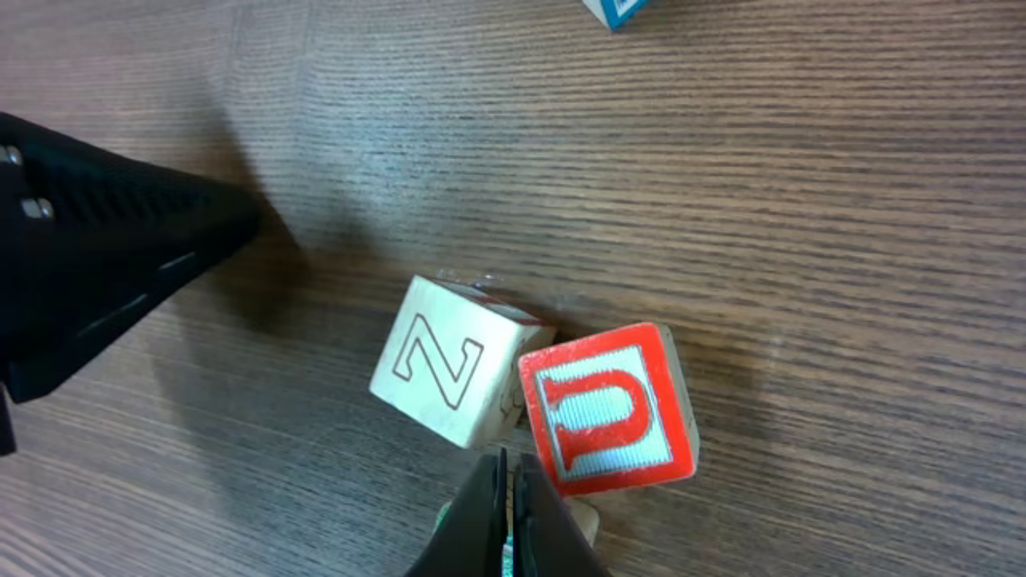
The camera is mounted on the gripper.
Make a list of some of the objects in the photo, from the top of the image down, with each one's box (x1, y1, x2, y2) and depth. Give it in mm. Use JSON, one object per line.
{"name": "white letter block", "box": [370, 276, 555, 447], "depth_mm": 114}
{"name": "red letter block", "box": [519, 324, 699, 495], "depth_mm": 100}

